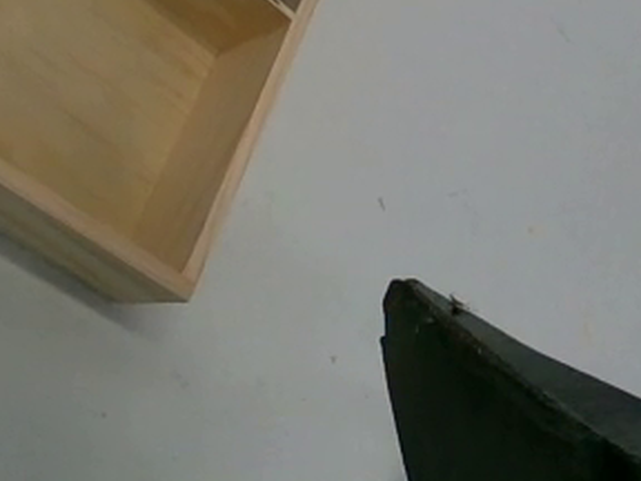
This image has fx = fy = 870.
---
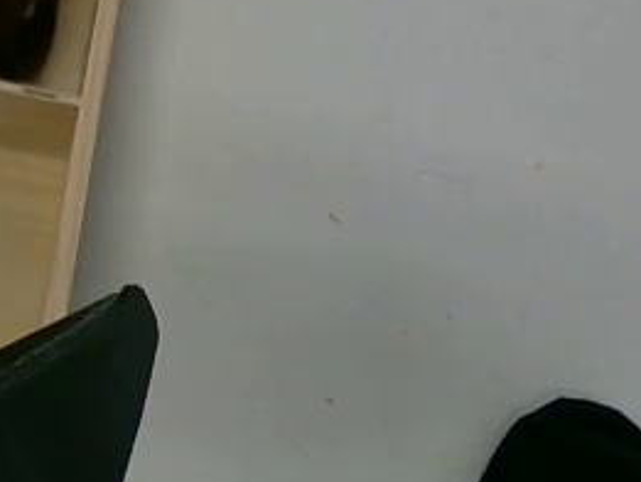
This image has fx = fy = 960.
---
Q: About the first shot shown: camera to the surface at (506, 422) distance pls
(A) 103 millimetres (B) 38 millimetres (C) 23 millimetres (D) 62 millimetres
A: (A) 103 millimetres
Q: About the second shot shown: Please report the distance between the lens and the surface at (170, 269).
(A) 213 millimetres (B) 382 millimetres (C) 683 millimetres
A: (B) 382 millimetres
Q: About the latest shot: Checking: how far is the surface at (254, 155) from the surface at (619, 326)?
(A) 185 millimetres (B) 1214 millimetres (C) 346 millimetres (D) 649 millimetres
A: (A) 185 millimetres
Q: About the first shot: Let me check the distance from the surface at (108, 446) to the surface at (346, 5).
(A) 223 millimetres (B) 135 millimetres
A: (A) 223 millimetres
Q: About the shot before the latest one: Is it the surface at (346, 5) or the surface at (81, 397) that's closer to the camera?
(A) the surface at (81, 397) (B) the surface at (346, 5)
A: (A) the surface at (81, 397)
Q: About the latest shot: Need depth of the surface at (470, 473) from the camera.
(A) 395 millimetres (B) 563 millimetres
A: (A) 395 millimetres
